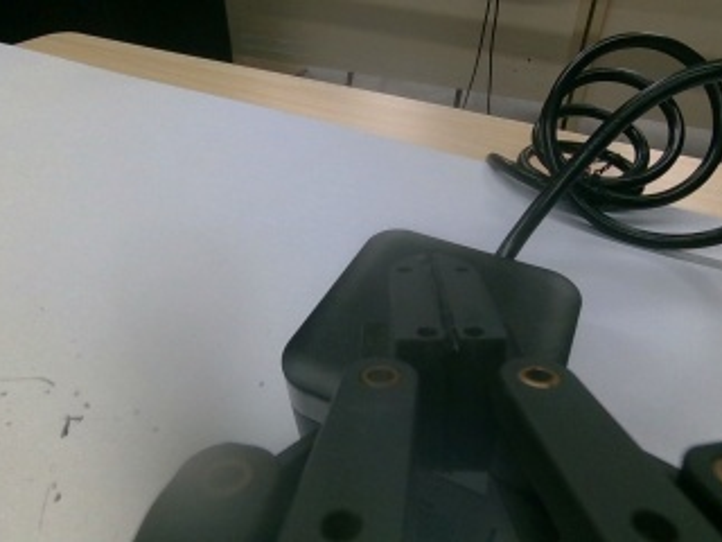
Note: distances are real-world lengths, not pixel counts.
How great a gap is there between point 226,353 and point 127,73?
0.374 meters

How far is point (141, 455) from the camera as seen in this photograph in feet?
0.508

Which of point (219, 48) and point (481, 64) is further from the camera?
point (481, 64)

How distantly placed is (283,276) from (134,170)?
13.4 cm

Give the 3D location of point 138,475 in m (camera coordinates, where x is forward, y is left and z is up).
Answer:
(0.150, 0.067, -0.062)

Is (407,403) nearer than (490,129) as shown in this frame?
Yes

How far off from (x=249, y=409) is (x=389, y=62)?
142.1cm

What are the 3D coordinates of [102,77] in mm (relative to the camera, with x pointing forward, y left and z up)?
(391, 202, 151)

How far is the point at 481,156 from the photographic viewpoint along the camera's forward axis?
31.5cm

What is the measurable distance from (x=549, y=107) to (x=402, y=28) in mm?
1248

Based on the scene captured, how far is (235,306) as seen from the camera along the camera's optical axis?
0.661ft

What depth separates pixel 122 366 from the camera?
18.1 cm

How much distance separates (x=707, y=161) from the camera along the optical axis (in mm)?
222

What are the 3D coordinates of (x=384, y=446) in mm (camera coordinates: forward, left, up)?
(56, -3, -20)

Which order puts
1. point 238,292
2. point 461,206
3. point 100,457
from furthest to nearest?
point 461,206 > point 238,292 > point 100,457

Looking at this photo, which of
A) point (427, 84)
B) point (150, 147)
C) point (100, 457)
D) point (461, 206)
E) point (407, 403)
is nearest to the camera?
point (407, 403)

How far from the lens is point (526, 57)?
4.094ft

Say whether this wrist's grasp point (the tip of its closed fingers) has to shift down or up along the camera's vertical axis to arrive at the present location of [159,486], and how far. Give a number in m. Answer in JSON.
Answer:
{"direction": "down", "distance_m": 0.055}

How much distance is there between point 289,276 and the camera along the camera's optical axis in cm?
21.3

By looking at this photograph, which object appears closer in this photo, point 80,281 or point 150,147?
point 80,281

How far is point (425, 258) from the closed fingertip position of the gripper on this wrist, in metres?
0.012

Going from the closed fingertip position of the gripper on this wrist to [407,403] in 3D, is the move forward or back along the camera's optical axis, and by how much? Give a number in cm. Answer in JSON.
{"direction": "back", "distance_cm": 4.8}

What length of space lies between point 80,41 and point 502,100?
1.104m

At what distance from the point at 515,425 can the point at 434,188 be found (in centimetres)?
20.7

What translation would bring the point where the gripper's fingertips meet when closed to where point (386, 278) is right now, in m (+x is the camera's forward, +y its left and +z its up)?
(0.000, 0.008, 0.007)

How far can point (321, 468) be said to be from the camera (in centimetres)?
5.3

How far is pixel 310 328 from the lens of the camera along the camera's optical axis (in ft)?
0.378
